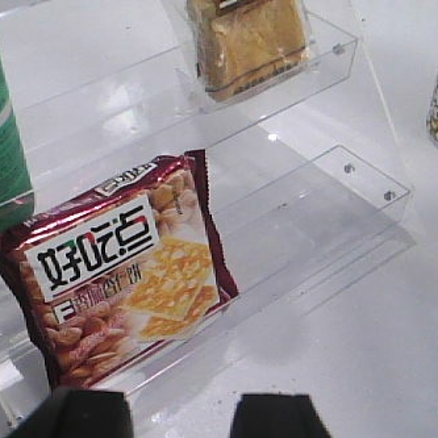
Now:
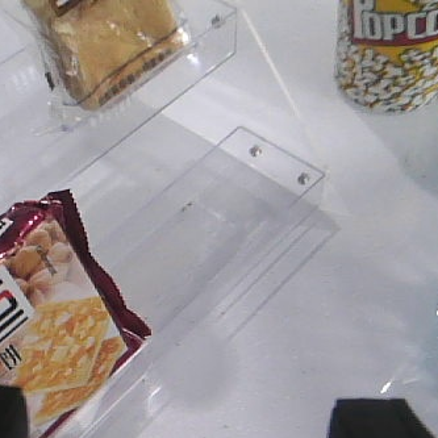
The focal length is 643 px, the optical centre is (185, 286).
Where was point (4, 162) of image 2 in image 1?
[130, 148]
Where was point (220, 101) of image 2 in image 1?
[321, 129]
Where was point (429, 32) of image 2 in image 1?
out of view
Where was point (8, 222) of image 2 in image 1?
[153, 165]
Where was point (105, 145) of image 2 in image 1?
[217, 148]
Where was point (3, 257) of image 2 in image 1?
[146, 189]
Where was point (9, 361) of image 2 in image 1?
[132, 276]
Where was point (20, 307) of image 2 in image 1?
[150, 233]
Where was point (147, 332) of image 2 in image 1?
[236, 294]
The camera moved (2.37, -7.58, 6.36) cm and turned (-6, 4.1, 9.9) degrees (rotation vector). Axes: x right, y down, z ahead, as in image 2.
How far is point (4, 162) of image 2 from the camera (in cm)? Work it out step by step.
In image 1: (130, 148)
Lens distortion: small
With the camera's turn undone = (130, 148) rotated by (6, -4.1, -9.9) degrees = (51, 90)
Shift in y = 90 - 162 = -72 px
Pixels from centre = 90 - 286 = -196 px
Depth = (focal length × move down - pixels from centre × move ahead) / shift = (643 × (-7.58) - (-196) × 6.36) / (-72) = (-4873.94 - (-1246.56)) / (-72) = -3627.38 / (-72) = 50.4 cm
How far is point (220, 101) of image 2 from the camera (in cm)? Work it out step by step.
In image 1: (321, 129)
Lens distortion: small
With the camera's turn undone = (321, 129) rotated by (6, -4.1, -9.9) degrees = (242, 40)
Shift in y = 40 - 101 = -61 px
Pixels from centre = 40 - 286 = -246 px
Depth = (focal length × move down - pixels from centre × move ahead) / shift = (643 × (-7.58) - (-246) × 6.36) / (-61) = (-4873.94 - (-1564.56)) / (-61) = -3309.38 / (-61) = 54.3 cm
